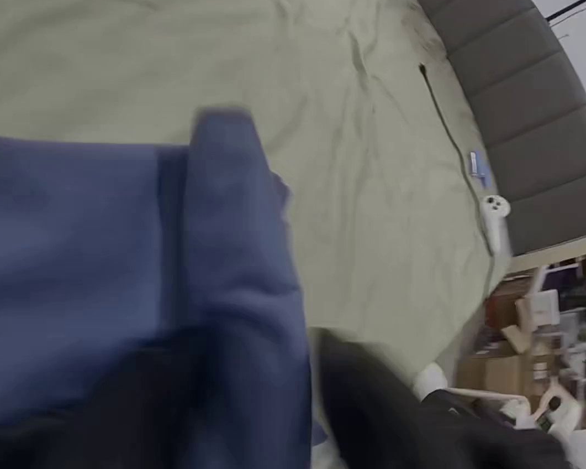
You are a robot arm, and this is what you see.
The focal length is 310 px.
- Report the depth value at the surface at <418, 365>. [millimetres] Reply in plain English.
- Relative to the camera, the surface at <418, 365> sits at a depth of 325 mm.
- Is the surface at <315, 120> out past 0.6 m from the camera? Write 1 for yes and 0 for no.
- 0
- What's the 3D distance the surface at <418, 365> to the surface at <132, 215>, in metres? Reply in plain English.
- A straight line from the surface at <418, 365> to the surface at <132, 215> would be 0.331 m long.
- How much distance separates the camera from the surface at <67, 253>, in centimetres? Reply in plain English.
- The surface at <67, 253> is at a depth of 10.8 cm.
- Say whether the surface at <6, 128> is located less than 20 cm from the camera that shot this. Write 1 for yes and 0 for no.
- 1
